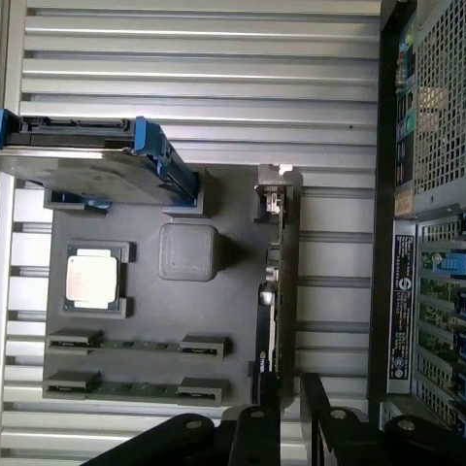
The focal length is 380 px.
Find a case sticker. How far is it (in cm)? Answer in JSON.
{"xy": [402, 312], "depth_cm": 31.5}
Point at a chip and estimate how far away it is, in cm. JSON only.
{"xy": [95, 276], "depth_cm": 31.7}
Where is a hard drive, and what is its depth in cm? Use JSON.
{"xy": [85, 166], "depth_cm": 20.6}
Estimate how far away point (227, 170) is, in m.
0.338
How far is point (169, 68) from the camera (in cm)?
34.7
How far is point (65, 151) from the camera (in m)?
0.188
